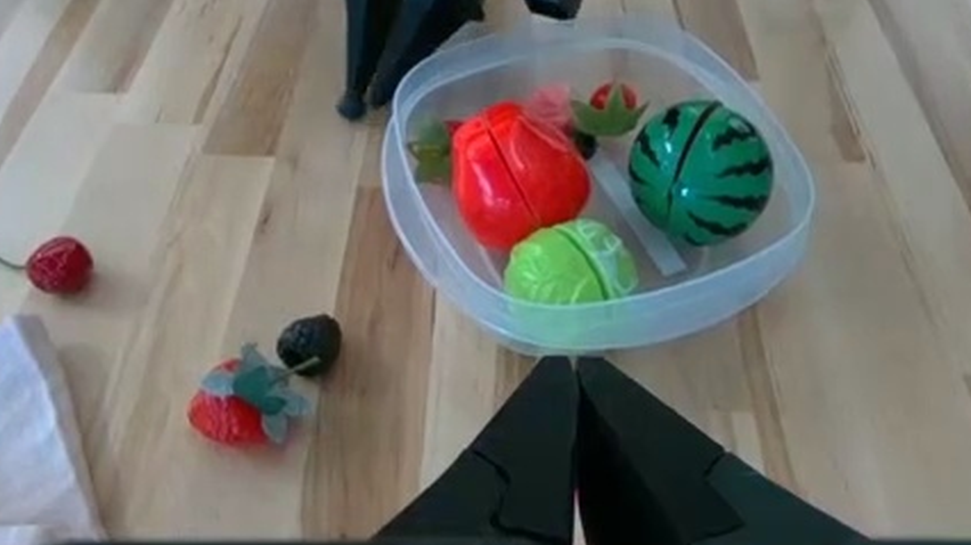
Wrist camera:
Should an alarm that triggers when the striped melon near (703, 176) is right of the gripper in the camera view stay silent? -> No
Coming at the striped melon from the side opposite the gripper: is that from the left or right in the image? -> Right
